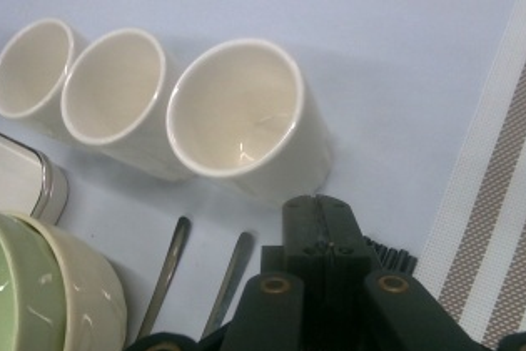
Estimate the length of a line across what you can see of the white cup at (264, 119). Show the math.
Physical span ≈ 6.0 cm
Endpoints: (179, 158), (311, 98)
Apparent span = sqrt((311 - 179)^2 + (158 - 98)^2) = 145 px
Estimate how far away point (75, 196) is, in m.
0.258
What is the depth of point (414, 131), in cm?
19.2
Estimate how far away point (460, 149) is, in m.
0.183
